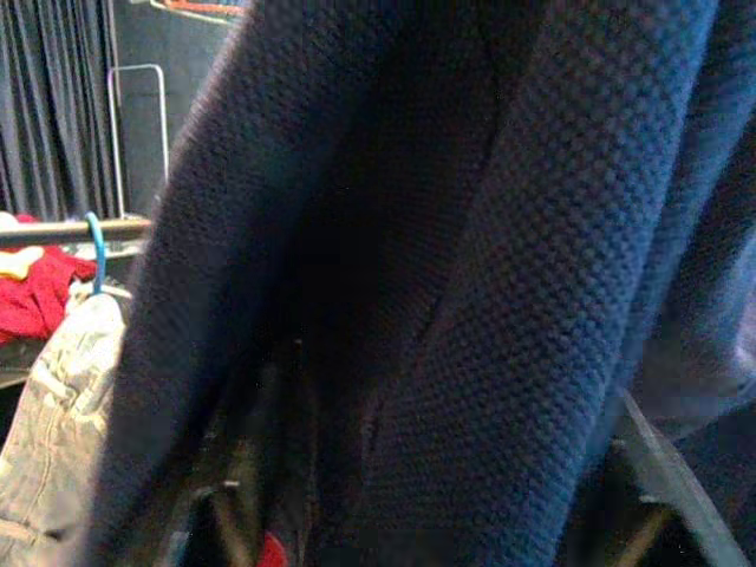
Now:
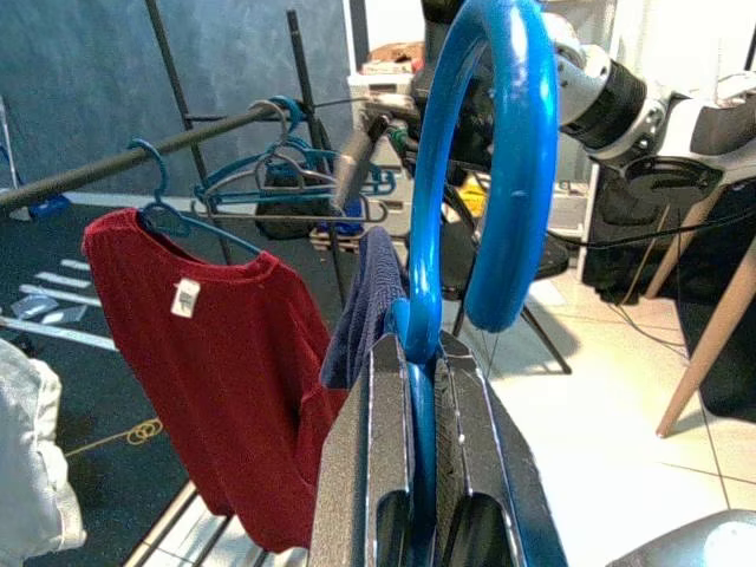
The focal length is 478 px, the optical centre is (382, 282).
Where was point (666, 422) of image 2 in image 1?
out of view
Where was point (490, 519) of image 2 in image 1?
on the gripper
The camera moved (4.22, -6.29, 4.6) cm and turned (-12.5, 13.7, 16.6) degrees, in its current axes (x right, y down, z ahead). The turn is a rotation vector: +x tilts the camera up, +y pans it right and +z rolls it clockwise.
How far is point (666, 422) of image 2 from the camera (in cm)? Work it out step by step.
Same point in image 1: out of view, so can't triangulate
Depth by eye ~ 133.4 cm
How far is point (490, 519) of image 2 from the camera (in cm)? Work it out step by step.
Same point in image 1: it moves with the camera, so can't triangulate
Depth by eye ~ 6.4 cm
